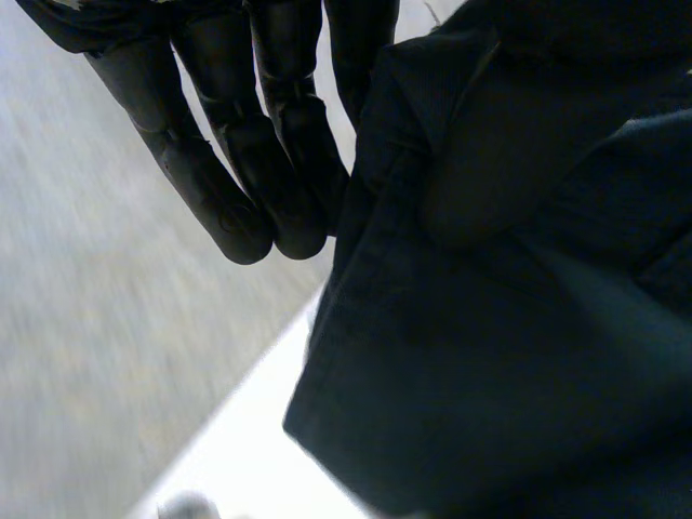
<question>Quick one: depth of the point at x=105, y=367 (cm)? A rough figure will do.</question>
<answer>Close to 53 centimeters.</answer>
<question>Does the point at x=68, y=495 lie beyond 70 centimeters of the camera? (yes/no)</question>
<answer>No.</answer>
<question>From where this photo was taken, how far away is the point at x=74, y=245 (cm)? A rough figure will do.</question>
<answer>About 52 centimeters from the camera.</answer>
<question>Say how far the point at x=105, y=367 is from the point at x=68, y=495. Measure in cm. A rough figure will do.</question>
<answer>Roughly 15 centimeters.</answer>
